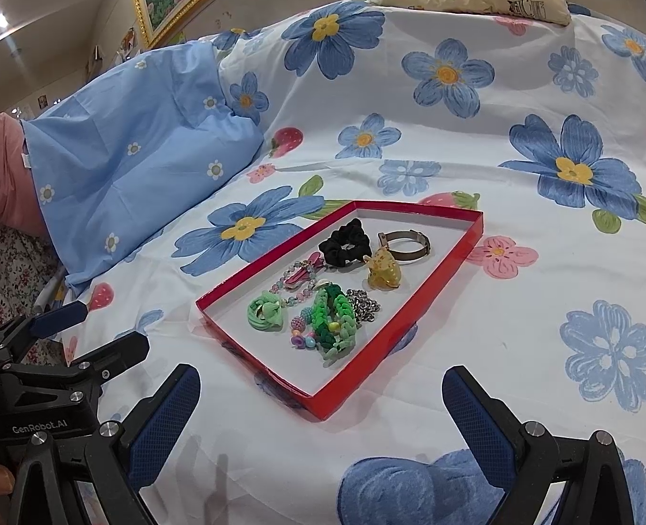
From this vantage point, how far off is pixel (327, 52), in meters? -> 0.544 m
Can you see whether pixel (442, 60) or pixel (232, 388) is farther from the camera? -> pixel (442, 60)
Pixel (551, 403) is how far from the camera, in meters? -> 0.131 m
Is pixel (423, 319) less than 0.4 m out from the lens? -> yep
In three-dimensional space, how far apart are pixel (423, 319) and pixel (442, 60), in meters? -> 0.515 m
